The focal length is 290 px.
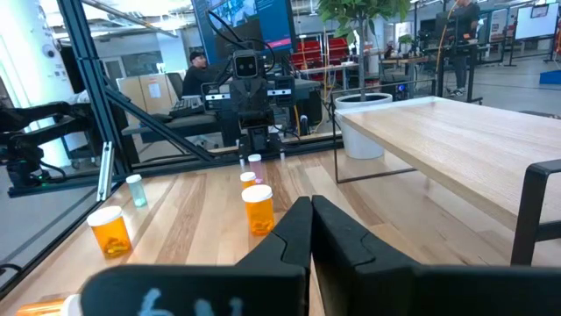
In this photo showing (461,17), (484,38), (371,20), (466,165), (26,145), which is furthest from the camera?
(484,38)

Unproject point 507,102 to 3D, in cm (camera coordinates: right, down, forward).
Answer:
(303.1, -76.4, 381.1)

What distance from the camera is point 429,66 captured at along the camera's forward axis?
434.0cm

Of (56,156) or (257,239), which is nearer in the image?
(257,239)

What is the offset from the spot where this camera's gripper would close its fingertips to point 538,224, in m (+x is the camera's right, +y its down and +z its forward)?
(0.134, 0.019, 0.051)

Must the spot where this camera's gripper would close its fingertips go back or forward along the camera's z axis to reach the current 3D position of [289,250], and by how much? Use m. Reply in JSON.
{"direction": "back", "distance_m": 0.045}

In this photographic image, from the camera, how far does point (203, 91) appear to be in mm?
566

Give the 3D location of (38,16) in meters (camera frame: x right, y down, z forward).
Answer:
(-3.142, -1.818, 3.598)

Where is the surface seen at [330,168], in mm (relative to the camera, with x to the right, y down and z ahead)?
(109, 22, 656)

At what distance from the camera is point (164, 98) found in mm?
4971

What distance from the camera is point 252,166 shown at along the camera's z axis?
700mm

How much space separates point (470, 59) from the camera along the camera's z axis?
4.000 meters

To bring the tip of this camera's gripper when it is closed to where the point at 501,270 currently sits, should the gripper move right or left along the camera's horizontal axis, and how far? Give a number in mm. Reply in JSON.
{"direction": "right", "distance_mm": 16}

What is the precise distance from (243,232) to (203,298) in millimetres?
429

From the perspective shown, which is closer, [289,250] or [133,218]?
[289,250]

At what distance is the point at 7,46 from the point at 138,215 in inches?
172.18

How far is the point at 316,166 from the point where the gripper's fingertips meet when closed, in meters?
0.573

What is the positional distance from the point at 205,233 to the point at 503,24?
5.664 m

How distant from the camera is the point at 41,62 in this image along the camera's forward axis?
3.641 metres

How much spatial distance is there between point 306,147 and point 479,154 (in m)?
0.534

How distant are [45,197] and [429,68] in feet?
15.917

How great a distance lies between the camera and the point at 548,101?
3569 mm

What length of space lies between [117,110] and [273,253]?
0.824m

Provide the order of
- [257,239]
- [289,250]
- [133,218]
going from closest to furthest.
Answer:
[289,250]
[257,239]
[133,218]

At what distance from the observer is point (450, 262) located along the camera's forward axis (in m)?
0.332

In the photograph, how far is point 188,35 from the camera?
405.0 cm

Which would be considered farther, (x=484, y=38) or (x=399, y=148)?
(x=484, y=38)
